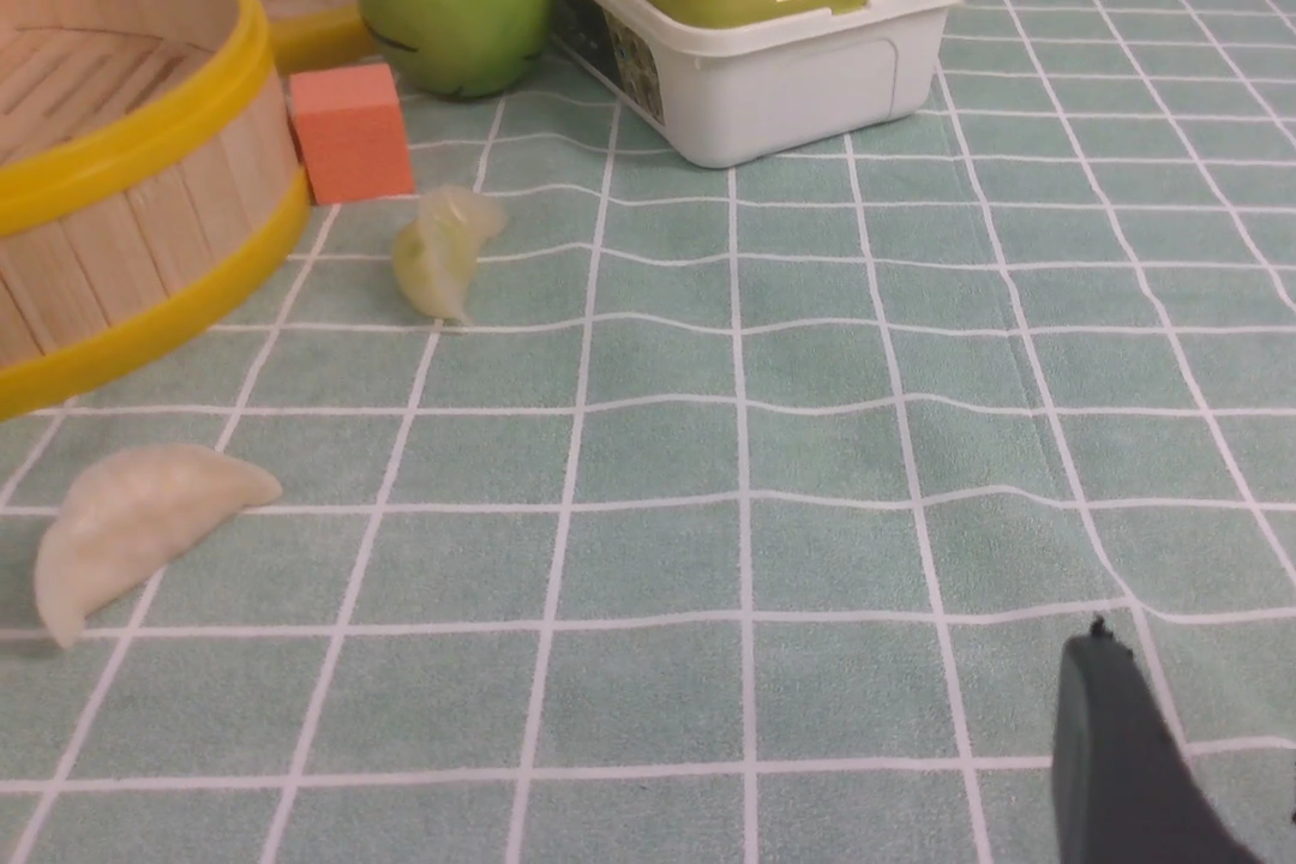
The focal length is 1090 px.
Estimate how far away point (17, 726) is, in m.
0.238
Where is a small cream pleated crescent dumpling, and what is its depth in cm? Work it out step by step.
Pixel: (151, 499)
Opposite edges: (96, 463), (167, 563)
Apparent size = sqrt((167 - 96)^2 + (563 - 463)^2) = 123 px
Actual size: about 2.9 cm
Depth = focal length * actual size / apparent size = 1090 * 2.9 / 123 = 25.7 cm
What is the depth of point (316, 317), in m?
0.348
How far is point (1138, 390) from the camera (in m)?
0.339
